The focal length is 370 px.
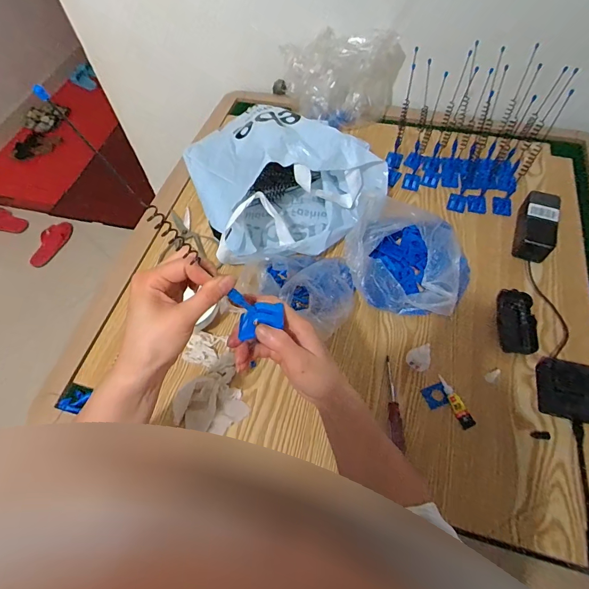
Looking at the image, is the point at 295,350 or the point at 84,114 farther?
the point at 84,114

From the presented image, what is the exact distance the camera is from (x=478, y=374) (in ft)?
1.877

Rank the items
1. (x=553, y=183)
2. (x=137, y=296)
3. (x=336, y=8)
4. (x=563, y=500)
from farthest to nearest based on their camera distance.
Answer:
(x=336, y=8), (x=553, y=183), (x=563, y=500), (x=137, y=296)

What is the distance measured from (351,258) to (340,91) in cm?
45.9

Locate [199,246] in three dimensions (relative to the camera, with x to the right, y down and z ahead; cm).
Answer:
(-18.7, -9.4, 72.7)

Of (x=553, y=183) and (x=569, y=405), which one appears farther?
(x=553, y=183)

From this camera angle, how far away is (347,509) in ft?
1.471

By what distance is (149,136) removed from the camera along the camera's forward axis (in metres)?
1.259

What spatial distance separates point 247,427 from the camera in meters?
0.555

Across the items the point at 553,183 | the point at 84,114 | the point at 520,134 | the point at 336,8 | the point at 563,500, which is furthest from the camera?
the point at 84,114

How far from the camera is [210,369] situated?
600mm

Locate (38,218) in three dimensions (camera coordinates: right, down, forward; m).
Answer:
(-1.339, -0.396, 1.928)

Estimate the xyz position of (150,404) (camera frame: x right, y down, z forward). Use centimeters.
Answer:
(-13.4, 10.2, 34.2)

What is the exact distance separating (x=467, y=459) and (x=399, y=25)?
3.270ft

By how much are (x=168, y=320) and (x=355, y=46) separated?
74.5 centimetres

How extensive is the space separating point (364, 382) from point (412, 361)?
0.265 ft

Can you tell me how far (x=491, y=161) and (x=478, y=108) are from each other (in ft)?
0.350

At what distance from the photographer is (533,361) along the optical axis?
591mm

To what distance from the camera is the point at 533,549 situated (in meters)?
0.488

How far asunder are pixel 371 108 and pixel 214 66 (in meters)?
0.560

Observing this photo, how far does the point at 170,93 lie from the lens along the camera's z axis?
3.865 ft

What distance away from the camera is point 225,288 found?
1.026 ft

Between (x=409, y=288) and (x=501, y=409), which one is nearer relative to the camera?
(x=501, y=409)
